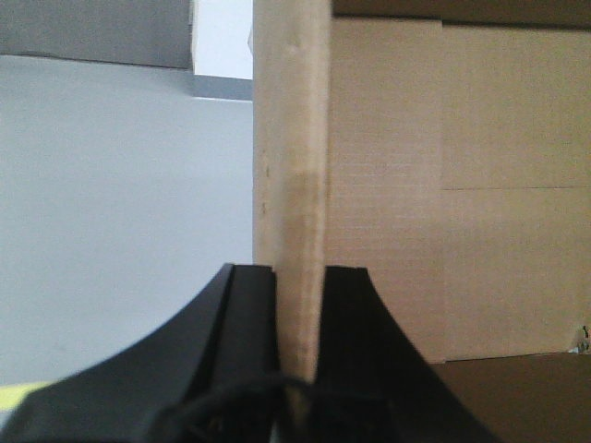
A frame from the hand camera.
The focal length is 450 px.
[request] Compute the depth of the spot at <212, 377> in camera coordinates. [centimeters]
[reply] 7.5 centimeters.
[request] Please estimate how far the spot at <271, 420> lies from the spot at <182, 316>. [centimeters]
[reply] 2.5 centimeters.
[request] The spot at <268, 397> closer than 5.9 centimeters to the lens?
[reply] No.
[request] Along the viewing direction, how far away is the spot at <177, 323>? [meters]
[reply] 0.085 meters.
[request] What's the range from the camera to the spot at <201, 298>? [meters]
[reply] 0.095 meters.
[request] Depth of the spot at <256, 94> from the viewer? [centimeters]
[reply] 19.2 centimeters.
